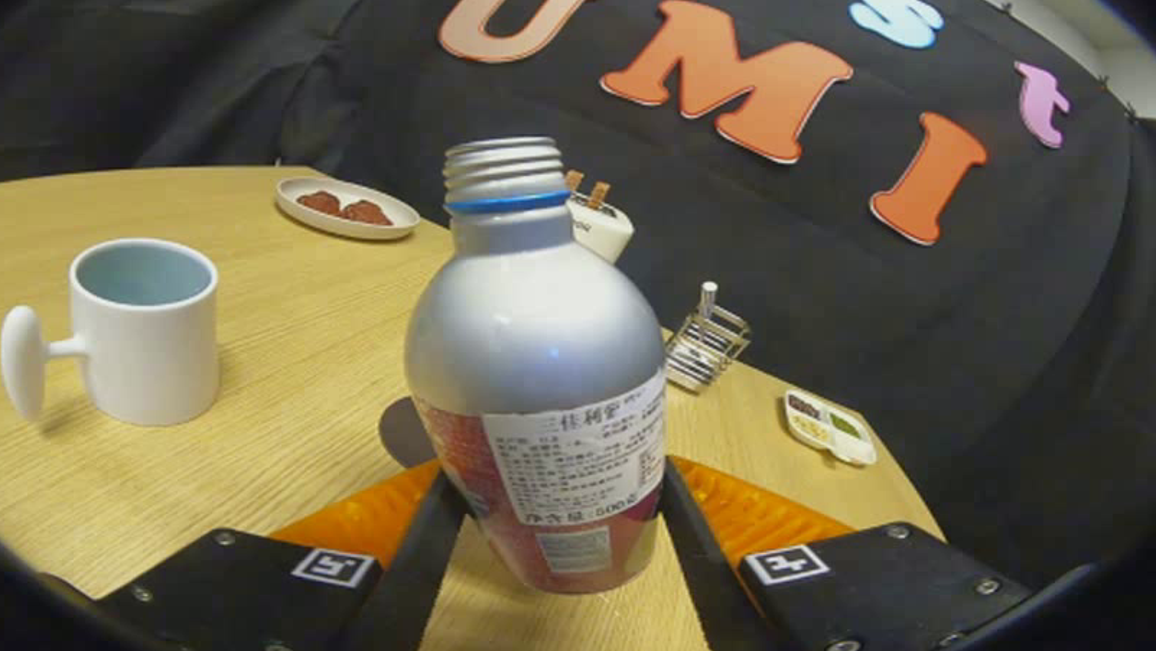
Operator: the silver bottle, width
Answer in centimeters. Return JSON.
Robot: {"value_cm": 5.9}
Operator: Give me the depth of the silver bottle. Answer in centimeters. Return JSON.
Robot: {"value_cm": 9.5}
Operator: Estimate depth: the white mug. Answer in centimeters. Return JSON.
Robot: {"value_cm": 18.8}
